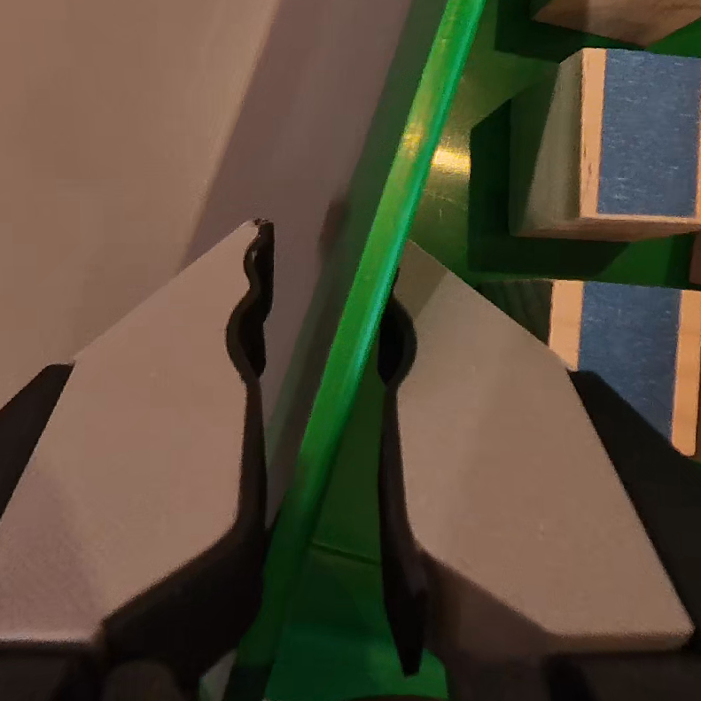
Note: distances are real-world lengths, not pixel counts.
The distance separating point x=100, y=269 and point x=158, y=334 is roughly 85 millimeters.
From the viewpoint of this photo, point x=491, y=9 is 191 millimeters away.
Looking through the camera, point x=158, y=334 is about 100 millimeters away.
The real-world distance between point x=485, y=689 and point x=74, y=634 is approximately 36 millimeters.
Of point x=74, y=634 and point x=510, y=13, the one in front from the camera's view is point x=74, y=634.
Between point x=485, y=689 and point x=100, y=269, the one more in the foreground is point x=485, y=689.
